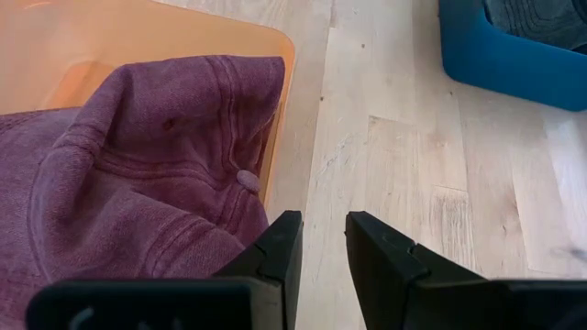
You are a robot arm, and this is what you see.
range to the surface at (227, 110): 16.7 cm
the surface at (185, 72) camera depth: 14.5 cm
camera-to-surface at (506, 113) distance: 30.4 cm
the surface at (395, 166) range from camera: 25.6 cm
